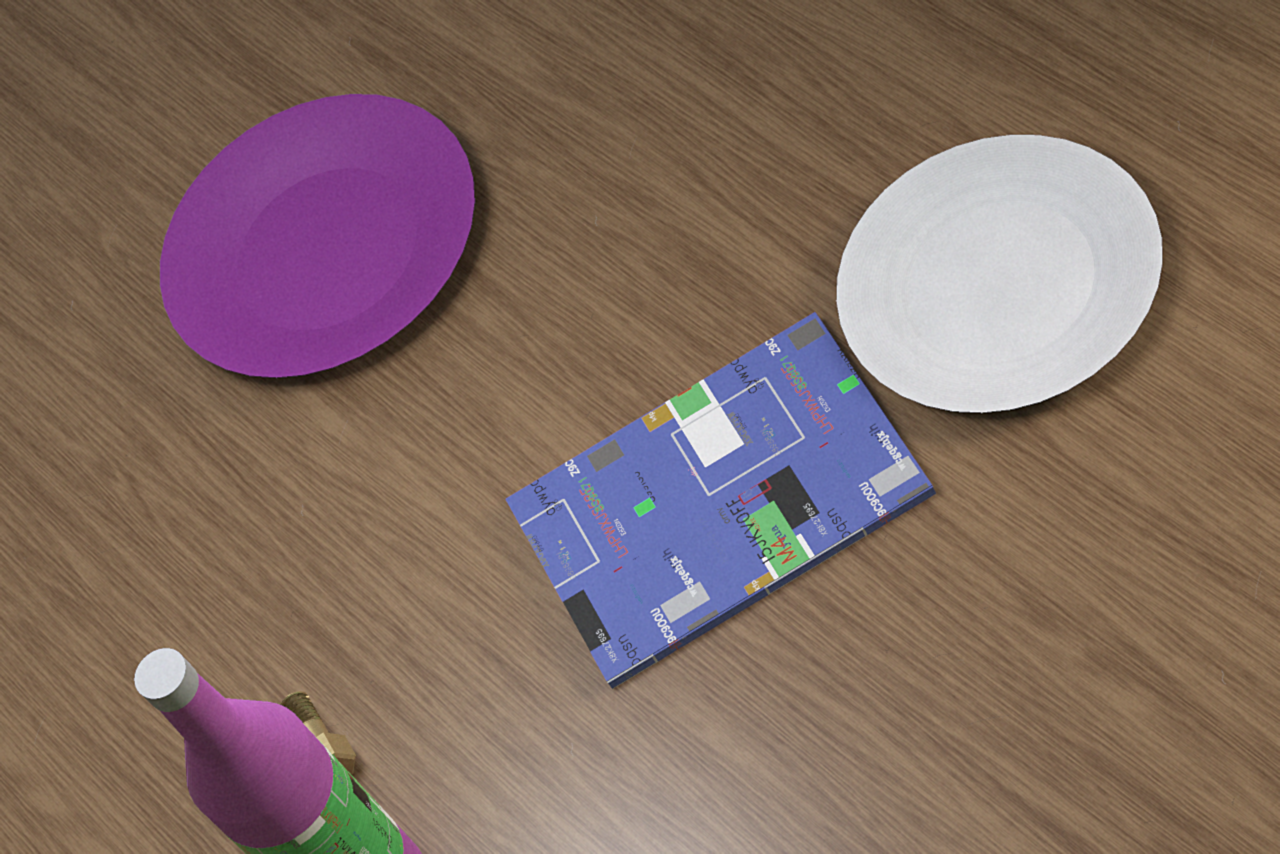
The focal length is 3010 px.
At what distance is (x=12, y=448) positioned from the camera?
2.143 metres

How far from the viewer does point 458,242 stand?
208.3 centimetres

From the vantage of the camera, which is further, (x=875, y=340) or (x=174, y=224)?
(x=174, y=224)

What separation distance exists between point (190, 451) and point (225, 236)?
6.89 inches

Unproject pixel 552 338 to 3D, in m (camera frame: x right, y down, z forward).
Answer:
(-0.059, -0.060, 2.044)

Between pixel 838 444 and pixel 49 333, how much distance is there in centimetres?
62.3

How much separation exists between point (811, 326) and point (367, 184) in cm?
37.8

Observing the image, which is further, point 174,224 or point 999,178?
point 174,224

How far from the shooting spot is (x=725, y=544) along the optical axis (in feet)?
6.250

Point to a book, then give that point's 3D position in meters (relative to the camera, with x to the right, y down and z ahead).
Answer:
(717,499), at (0.050, 0.046, 1.924)

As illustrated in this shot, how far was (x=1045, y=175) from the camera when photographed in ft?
6.475

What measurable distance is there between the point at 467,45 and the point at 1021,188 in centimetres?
45.8

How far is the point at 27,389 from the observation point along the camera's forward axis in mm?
2167

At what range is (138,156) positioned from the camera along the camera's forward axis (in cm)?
225.2

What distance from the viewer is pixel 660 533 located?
192.4 cm

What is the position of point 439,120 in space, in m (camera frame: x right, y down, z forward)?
(-0.143, -0.218, 2.144)

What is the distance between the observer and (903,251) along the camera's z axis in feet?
6.501
